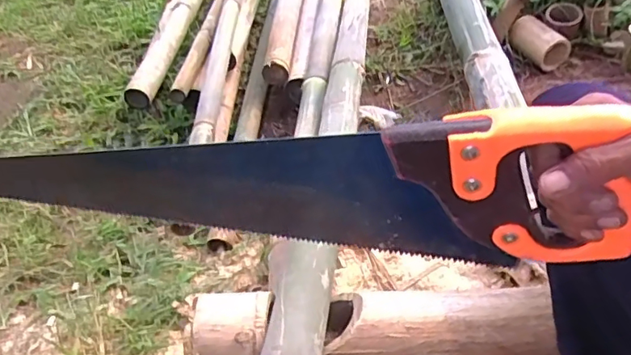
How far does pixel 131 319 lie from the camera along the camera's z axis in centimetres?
82.6

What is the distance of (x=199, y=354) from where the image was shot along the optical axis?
603mm

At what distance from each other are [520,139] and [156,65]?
1023mm

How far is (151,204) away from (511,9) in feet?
3.238

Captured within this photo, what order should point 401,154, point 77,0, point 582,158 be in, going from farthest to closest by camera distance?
point 77,0
point 401,154
point 582,158

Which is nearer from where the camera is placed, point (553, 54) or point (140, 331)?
point (140, 331)

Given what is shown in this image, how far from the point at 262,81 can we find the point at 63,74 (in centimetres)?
65.0

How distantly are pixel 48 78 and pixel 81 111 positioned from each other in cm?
21.4

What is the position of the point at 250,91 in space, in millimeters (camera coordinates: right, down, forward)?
(-141, -186, 1143)

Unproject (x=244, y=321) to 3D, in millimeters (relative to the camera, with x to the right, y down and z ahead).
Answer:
(-82, 164, 609)

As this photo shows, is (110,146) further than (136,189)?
Yes

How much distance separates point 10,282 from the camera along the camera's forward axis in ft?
3.114

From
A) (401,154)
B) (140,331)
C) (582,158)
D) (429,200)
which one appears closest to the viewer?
(582,158)

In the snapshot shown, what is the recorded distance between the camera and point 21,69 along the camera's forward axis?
59.68 inches

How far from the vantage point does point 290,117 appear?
1.204 m

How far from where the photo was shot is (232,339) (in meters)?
0.599

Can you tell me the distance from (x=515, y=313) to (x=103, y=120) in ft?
3.443

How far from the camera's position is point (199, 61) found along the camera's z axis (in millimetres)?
1209

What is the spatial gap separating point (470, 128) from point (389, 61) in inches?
37.96

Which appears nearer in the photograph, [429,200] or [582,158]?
[582,158]

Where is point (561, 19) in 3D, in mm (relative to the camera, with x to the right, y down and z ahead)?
(532, -341, 1147)

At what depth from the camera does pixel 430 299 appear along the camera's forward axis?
0.628 m

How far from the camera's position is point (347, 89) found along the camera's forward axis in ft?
3.126
